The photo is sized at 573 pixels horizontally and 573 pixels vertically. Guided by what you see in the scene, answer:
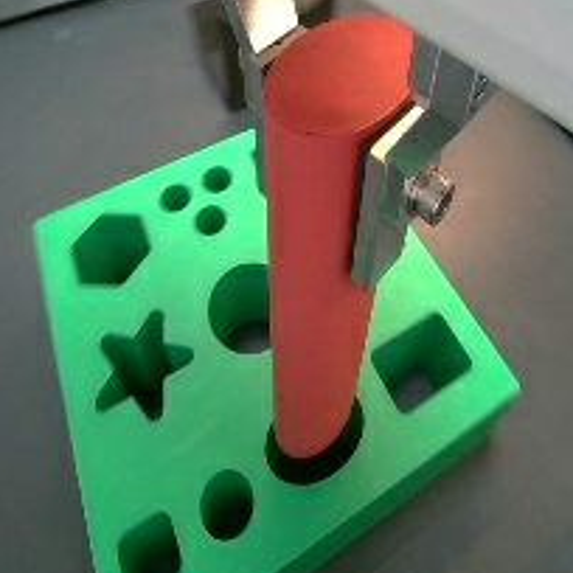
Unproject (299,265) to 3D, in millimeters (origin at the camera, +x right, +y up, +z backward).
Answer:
(4, 5, -149)

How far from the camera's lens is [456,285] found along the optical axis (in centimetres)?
34.1

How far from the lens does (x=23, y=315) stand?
0.331 meters

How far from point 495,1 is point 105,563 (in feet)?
0.731

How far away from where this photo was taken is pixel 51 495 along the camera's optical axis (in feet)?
0.878

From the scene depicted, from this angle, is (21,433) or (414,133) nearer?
(414,133)

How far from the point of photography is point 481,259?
352 millimetres

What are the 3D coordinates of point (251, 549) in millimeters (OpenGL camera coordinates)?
(-17, -94, -207)

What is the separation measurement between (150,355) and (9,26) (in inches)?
16.96

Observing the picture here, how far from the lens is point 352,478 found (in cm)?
22.2

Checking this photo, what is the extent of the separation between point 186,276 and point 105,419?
82mm

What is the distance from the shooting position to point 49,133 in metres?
0.432

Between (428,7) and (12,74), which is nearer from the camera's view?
(428,7)

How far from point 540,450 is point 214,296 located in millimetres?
223

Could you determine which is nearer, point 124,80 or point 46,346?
point 46,346

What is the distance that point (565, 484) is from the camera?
0.266 meters

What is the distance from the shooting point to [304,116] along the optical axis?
0.380ft

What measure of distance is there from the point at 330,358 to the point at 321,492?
0.232ft

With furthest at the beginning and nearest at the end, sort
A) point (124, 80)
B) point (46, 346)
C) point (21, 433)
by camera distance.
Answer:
point (124, 80), point (46, 346), point (21, 433)

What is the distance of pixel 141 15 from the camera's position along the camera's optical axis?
0.535 meters

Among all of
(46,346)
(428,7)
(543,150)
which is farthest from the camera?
(543,150)

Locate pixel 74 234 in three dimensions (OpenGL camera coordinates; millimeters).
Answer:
(-145, 27, -303)

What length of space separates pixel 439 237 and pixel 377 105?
0.265 metres
